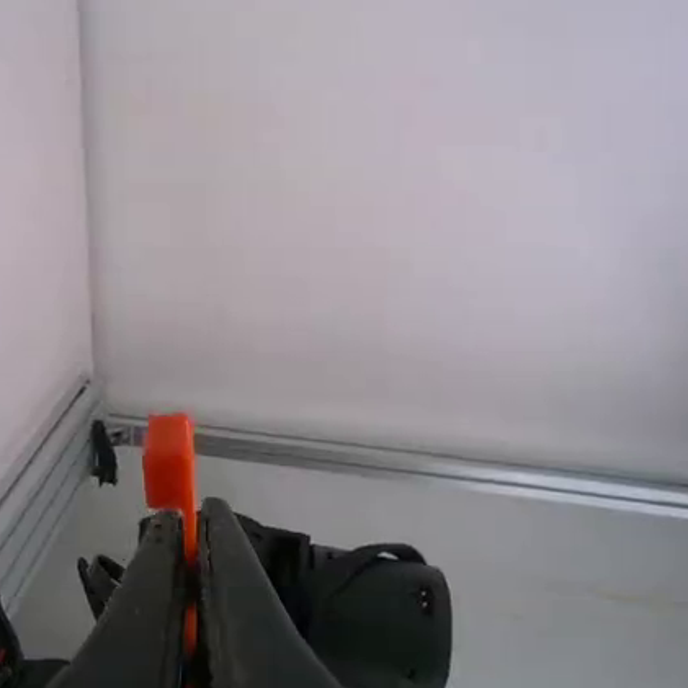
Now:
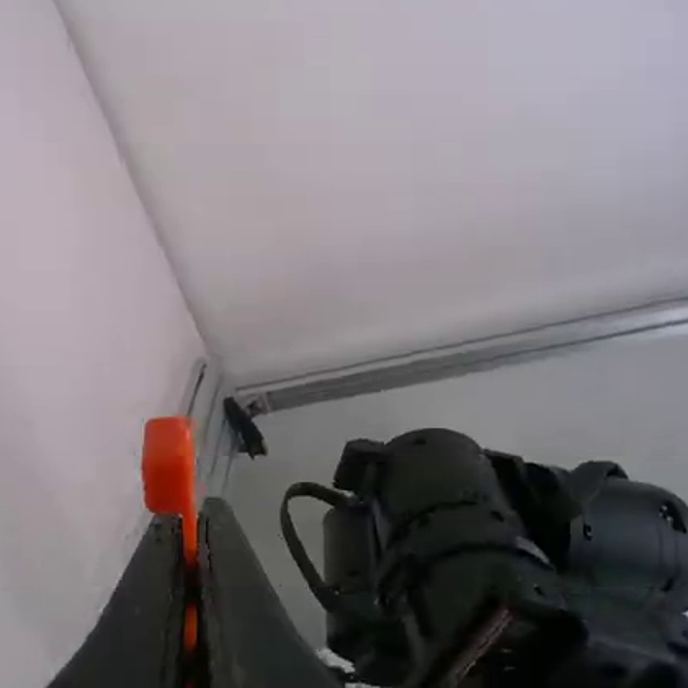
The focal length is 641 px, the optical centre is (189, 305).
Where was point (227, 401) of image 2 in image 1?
[97, 423]
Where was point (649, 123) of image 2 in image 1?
[534, 310]
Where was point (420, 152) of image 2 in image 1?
[348, 262]
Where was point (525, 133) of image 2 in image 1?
[438, 279]
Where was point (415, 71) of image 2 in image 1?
[369, 191]
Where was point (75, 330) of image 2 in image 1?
out of view
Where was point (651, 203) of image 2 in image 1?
[514, 376]
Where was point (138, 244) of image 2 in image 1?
[69, 246]
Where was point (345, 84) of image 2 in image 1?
[308, 178]
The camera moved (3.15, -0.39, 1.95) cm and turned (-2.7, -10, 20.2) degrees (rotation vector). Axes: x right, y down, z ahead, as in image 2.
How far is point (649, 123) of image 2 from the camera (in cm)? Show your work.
Same point in image 1: (534, 310)
Lens distortion: too large to triangulate
Depth ≈ 75.2 cm
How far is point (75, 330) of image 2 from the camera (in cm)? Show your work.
Same point in image 1: out of view, so can't triangulate
Depth ≈ 66.9 cm
